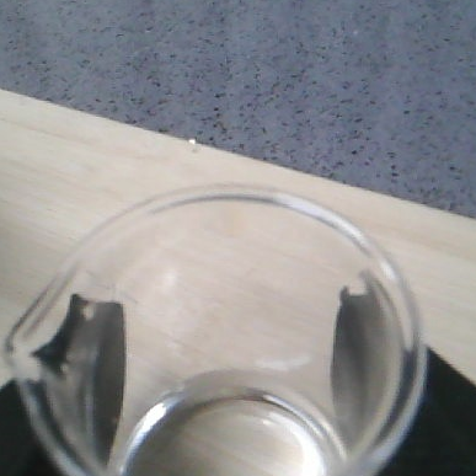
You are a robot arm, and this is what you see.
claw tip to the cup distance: 15 millimetres
